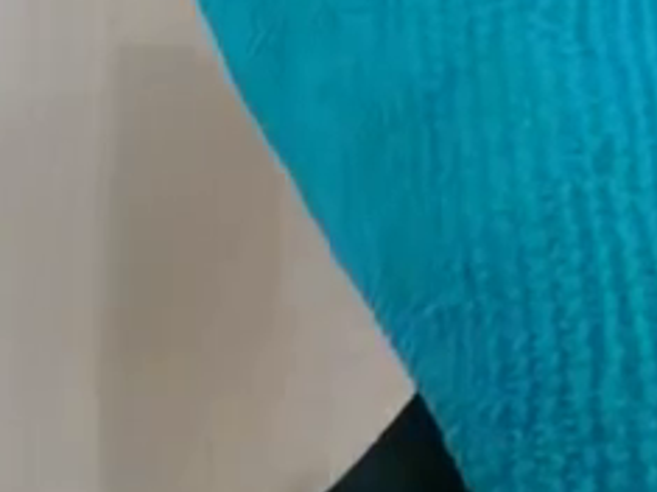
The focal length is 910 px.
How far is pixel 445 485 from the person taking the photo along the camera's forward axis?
0.067m

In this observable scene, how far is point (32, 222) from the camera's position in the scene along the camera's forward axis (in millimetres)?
257

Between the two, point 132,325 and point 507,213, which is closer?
point 507,213

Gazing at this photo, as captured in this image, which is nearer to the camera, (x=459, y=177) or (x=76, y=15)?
(x=459, y=177)

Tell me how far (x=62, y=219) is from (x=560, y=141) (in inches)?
7.99

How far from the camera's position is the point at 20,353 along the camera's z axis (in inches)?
10.15

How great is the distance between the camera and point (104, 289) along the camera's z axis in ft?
0.848

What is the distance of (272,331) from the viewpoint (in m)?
0.261

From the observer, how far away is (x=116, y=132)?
0.258 meters

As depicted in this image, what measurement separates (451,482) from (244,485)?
202 millimetres

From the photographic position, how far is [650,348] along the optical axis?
69 mm

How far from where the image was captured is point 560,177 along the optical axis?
0.075 m

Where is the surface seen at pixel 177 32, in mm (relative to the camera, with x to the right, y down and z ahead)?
(-40, -59, 258)

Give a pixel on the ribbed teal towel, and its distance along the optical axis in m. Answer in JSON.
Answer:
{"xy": [521, 146], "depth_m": 0.077}

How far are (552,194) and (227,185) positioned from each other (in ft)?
0.624

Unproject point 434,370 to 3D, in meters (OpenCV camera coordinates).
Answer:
(0.010, 0.011, 0.079)

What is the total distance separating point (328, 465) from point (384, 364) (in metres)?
0.033
